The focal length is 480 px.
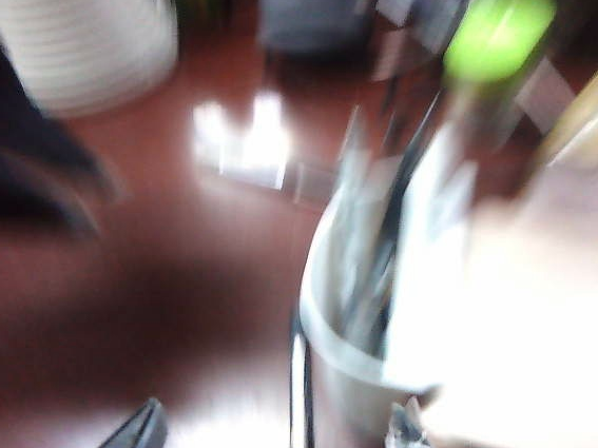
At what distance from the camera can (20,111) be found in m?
0.202

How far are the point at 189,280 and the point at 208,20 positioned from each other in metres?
0.293

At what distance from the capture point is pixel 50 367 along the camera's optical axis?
26.5 centimetres

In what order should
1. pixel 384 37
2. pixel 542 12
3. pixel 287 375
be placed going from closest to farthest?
pixel 287 375, pixel 542 12, pixel 384 37

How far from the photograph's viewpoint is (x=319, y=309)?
160 millimetres

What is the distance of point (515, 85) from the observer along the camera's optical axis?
0.299 m

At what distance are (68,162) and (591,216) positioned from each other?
25.2cm

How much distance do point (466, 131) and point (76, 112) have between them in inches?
12.15

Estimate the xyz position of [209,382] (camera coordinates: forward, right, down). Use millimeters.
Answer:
(248, -46, 81)

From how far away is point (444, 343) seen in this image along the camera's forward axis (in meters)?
0.147

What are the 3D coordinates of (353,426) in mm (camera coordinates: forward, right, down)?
(226, 26, 96)

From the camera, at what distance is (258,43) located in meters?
0.434

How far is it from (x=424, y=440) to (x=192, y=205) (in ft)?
0.870

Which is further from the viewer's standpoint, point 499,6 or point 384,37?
point 384,37

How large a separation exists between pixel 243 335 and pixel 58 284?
4.88 inches

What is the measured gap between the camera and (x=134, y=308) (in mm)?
282

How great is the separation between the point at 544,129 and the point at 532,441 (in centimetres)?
25.5

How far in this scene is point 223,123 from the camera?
0.373 m

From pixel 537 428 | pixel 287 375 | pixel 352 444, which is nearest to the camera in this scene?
pixel 537 428

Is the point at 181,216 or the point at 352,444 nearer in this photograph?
the point at 352,444

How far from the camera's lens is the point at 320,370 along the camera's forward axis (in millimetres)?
244

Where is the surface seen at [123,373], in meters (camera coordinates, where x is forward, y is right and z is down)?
(0.257, -0.092, 0.079)

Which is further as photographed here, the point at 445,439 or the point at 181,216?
the point at 181,216
